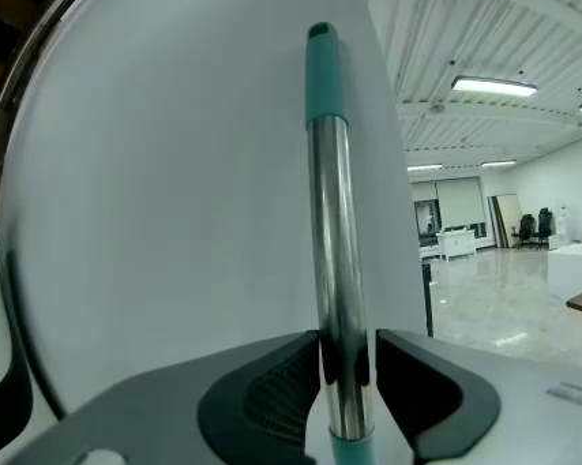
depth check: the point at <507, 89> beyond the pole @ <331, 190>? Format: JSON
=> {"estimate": true}
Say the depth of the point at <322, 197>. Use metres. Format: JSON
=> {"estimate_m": 0.098}
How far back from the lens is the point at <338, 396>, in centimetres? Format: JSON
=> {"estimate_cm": 8.7}
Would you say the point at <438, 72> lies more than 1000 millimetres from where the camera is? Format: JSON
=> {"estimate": true}
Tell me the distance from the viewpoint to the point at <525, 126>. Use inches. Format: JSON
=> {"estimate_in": 79.6}
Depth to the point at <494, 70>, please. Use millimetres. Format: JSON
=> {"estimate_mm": 1233}
